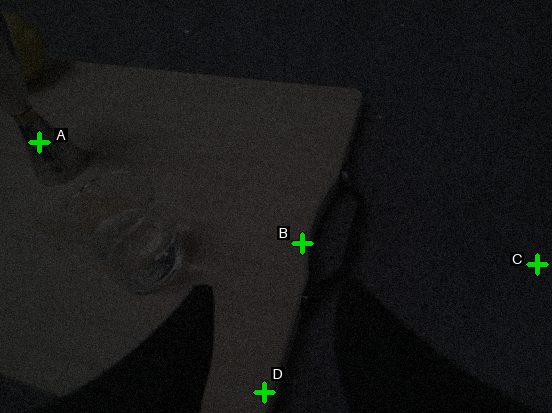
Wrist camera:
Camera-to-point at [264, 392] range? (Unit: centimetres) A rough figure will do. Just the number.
20
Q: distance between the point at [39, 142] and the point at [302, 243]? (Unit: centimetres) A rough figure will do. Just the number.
20
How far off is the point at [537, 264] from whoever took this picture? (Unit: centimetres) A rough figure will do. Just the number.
25
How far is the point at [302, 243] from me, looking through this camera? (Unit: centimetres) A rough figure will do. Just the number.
26
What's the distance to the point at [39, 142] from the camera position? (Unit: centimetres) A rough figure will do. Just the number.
30
